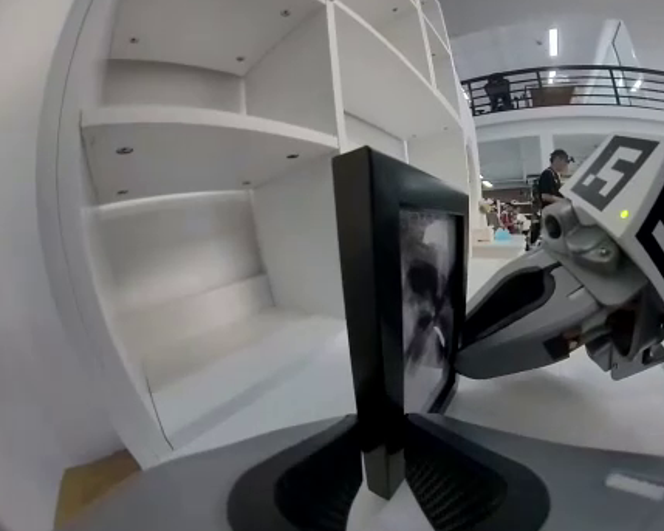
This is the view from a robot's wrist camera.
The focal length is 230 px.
The spot at pixel column 426, row 305 appears at a camera distance of 0.11 m.
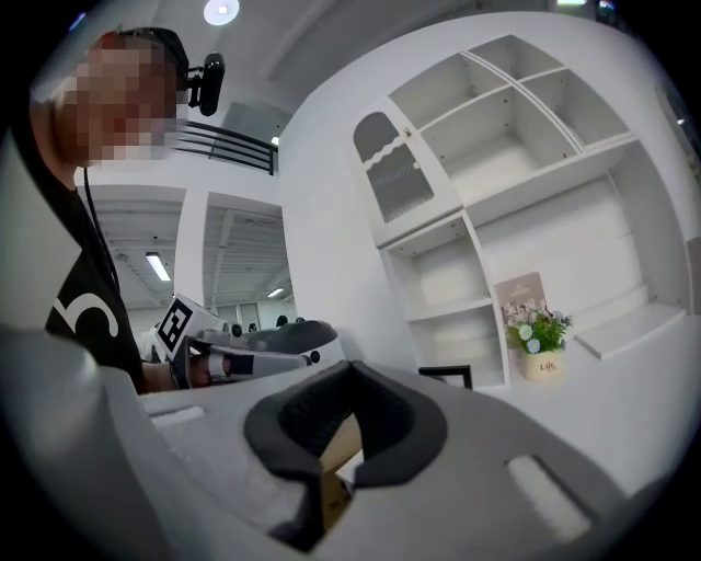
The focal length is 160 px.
The spot at pixel column 342, row 176 appears at a camera distance of 1.02 m.
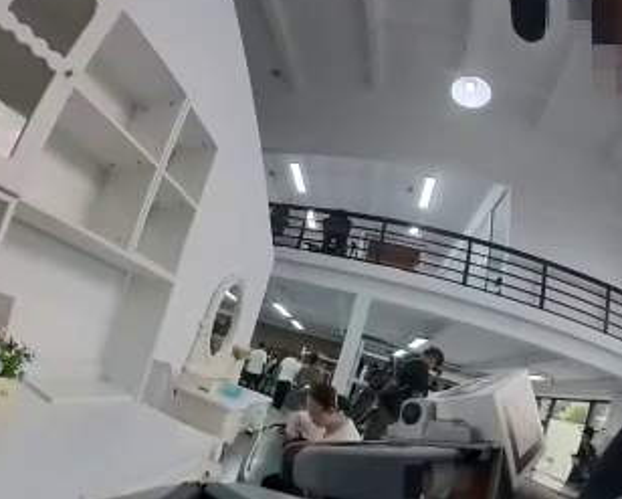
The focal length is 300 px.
The spot at pixel column 281, row 61 appears at a camera distance of 4.99 m.
